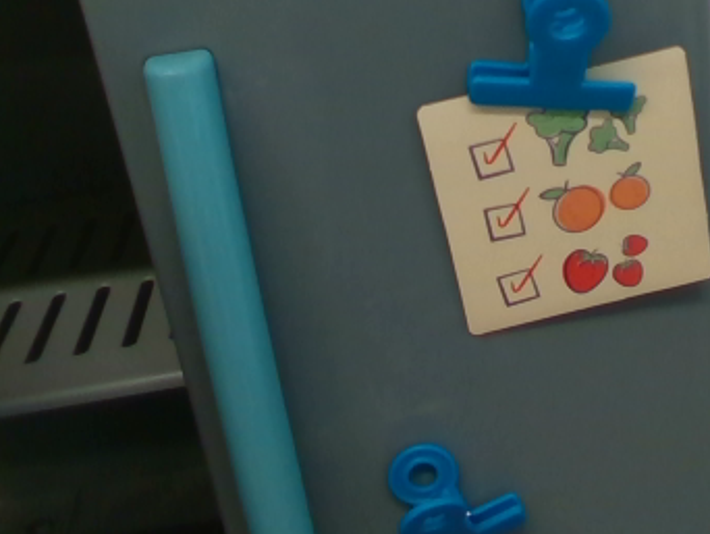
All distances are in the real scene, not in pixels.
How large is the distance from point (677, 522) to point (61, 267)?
298 mm

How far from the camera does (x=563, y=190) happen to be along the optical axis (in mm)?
378

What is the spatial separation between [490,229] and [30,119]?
1.080 ft

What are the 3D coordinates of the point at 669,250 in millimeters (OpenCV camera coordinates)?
(98, -5, 388)

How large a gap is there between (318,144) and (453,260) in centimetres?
5.5

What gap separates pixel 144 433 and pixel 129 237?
4.07 inches

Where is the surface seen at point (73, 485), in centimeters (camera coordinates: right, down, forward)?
(-13.7, 10.7, 64.6)

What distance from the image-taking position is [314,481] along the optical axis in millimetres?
415

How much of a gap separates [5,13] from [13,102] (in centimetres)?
4.4

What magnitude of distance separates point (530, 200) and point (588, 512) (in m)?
0.12

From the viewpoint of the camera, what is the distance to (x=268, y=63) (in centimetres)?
36.2

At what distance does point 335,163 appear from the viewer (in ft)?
1.23

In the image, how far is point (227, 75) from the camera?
0.36 meters

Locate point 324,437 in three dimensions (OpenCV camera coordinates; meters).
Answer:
(-0.009, 0.054, 0.410)

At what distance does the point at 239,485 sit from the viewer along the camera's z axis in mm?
390

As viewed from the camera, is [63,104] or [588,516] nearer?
[588,516]

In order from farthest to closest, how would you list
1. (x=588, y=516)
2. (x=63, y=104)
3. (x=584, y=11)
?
(x=63, y=104) → (x=588, y=516) → (x=584, y=11)

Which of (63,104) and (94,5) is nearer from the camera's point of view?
(94,5)

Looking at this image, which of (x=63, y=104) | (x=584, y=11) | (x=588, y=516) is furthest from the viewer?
(x=63, y=104)

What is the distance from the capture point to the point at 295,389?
1.319 ft

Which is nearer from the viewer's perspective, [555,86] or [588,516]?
[555,86]

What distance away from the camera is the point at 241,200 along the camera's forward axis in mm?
377

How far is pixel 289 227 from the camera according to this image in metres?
0.38
